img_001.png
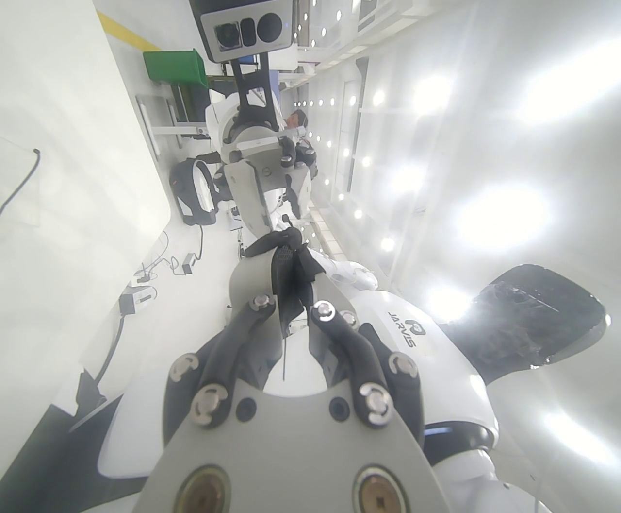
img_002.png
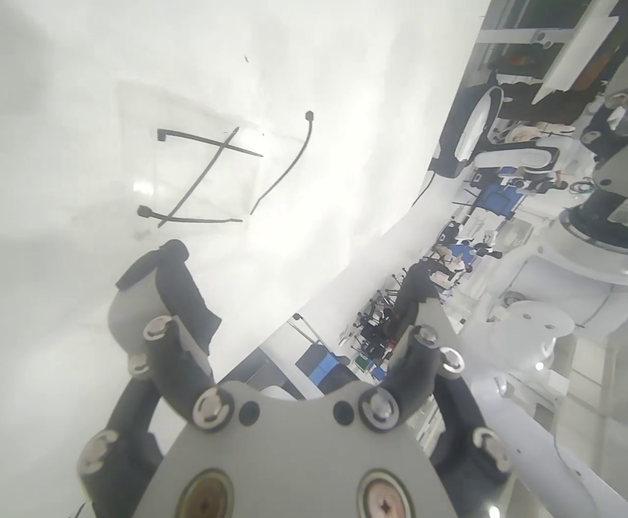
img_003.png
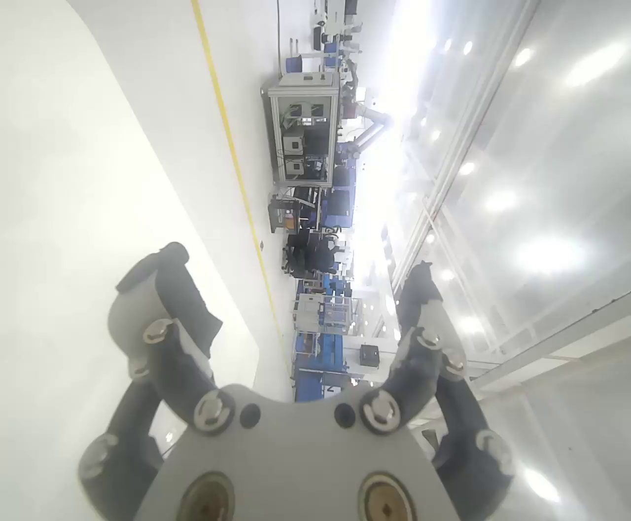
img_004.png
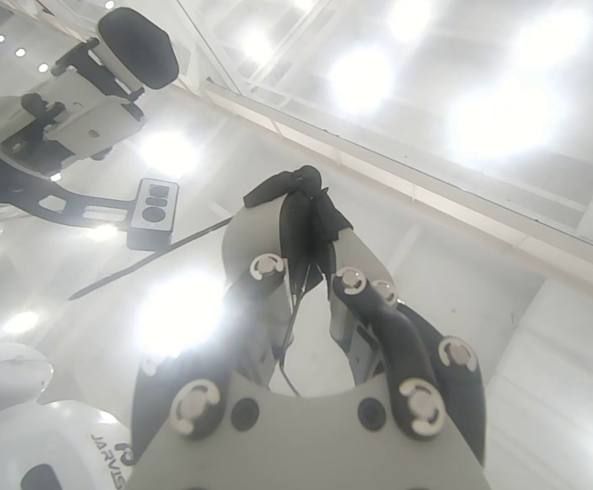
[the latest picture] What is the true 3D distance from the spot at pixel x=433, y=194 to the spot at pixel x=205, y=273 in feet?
They're about 10.5 ft apart.
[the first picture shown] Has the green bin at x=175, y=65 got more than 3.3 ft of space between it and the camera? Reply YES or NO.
YES
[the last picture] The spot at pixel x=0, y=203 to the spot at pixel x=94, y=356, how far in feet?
About 16.3 ft.
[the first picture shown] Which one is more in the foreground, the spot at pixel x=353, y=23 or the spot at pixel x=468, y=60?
The nearer one is the spot at pixel x=468, y=60.
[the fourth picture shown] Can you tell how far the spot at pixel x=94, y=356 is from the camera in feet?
I'd say 14.1 ft.
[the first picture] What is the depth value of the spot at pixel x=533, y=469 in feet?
About 9.5 ft.
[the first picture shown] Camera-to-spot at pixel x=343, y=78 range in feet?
It's about 20.1 ft away.
